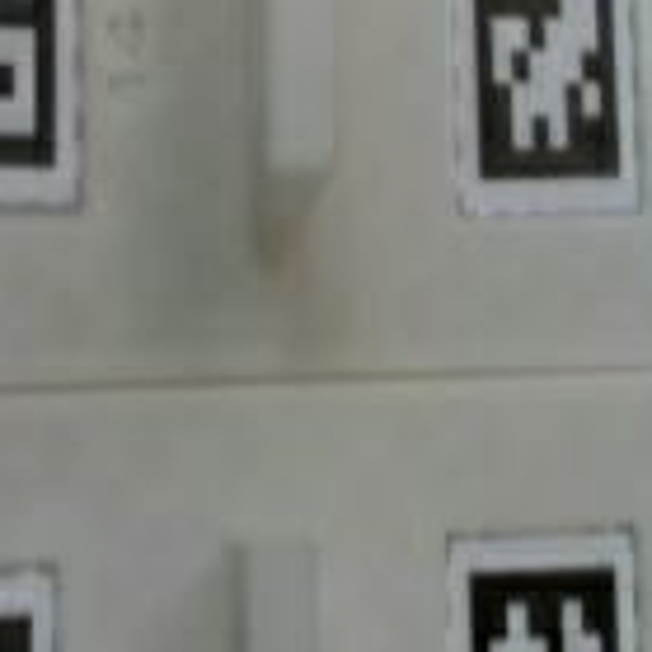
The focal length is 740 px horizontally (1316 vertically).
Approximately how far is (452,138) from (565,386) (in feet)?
0.077

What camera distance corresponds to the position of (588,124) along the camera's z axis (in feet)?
0.339

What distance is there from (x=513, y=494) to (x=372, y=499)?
0.019 metres

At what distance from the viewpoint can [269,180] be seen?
0.079m

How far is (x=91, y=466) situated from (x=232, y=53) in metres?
0.034

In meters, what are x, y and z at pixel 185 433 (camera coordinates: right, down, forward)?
(-0.017, 0.007, 0.090)

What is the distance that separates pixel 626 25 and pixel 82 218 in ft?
0.243

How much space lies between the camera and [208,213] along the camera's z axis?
9.2cm

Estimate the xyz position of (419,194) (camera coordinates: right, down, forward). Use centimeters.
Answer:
(1.2, -1.0, 9.8)

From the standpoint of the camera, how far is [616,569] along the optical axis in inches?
3.94

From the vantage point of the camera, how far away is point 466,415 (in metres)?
0.097

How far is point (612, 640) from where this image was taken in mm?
99

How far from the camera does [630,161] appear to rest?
0.342 ft

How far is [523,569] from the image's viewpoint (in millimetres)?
98

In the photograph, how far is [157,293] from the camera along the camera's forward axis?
0.090 metres

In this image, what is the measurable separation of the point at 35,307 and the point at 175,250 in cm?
1.7

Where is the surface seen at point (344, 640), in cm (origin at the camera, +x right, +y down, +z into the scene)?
(0.2, 2.2, 9.3)

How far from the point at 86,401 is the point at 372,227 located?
0.038m
